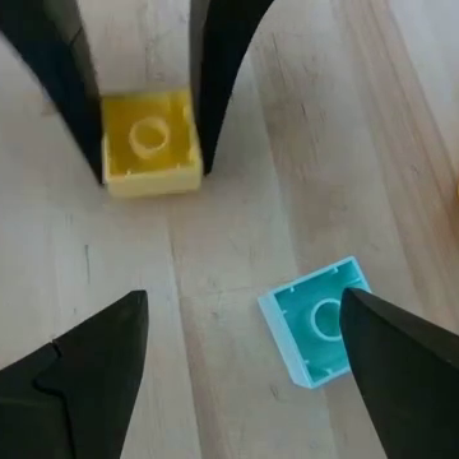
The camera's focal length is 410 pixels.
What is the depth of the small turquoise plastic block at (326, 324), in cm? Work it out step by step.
Physical size ≈ 3.1 cm
Edge pixels: (305, 275), (347, 371)
Size in pixels = sqrt((347 - 305)^2 + (371 - 275)^2) = 105 px
Distance = focal length * physical size / size in pixels = 410 * 3.1 / 105 = 12.1 cm
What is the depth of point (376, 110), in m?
0.178
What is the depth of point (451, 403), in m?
0.064
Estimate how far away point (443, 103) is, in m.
0.181
